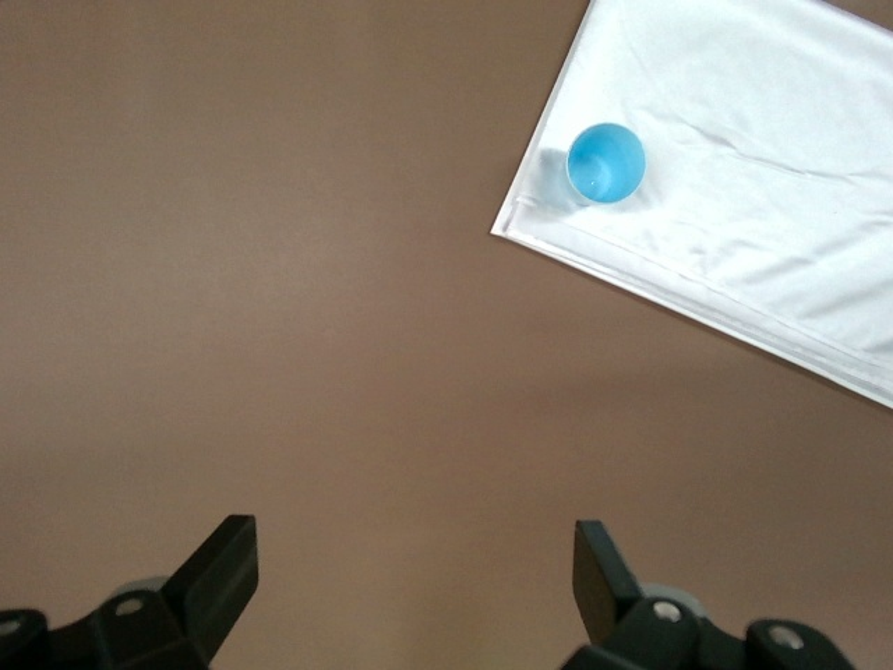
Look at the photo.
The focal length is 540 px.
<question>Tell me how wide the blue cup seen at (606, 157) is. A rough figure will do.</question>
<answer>The blue cup seen at (606, 157): about 0.08 m.</answer>
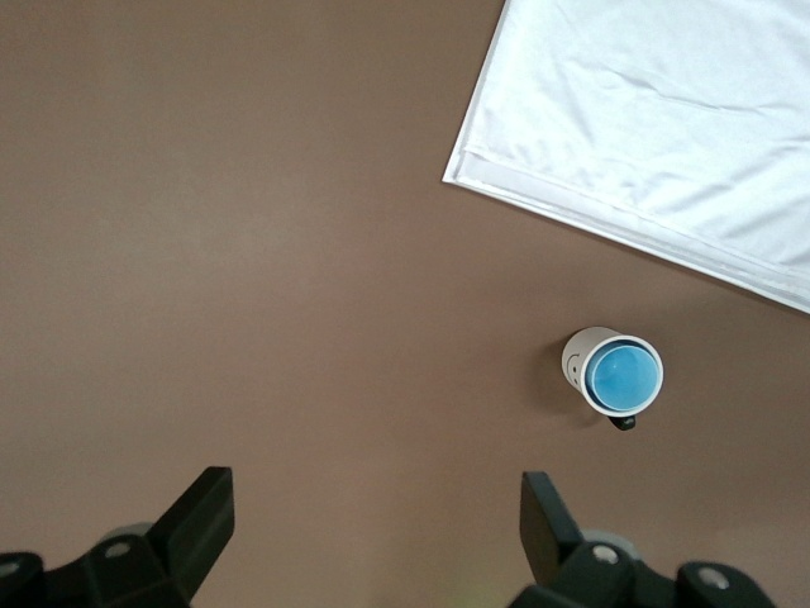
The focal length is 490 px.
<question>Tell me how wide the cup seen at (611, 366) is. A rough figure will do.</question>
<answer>The cup seen at (611, 366): about 0.12 m.</answer>
